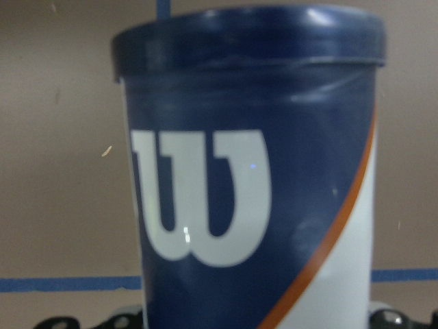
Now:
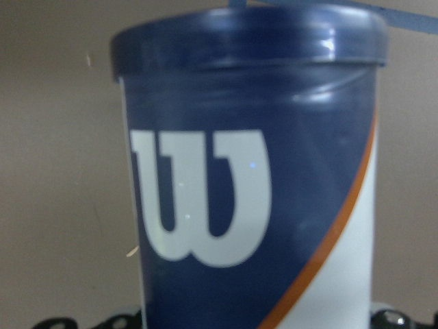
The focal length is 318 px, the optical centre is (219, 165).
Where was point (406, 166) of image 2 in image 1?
hidden
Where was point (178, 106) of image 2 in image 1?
moved
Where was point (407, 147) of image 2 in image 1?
hidden
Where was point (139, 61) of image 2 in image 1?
on the gripper
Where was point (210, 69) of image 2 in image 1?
moved
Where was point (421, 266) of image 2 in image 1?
hidden
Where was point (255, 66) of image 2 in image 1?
moved
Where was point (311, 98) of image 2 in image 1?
moved
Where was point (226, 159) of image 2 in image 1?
moved
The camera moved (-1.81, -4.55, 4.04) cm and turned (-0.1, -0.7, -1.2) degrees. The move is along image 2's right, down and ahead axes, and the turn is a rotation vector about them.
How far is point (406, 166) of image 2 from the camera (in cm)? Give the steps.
Same point in image 1: hidden, so can't triangulate
Estimated depth ≈ 18.5 cm
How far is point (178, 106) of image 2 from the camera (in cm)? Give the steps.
Same point in image 1: it moved, so can't triangulate
Estimated depth ≈ 7.0 cm
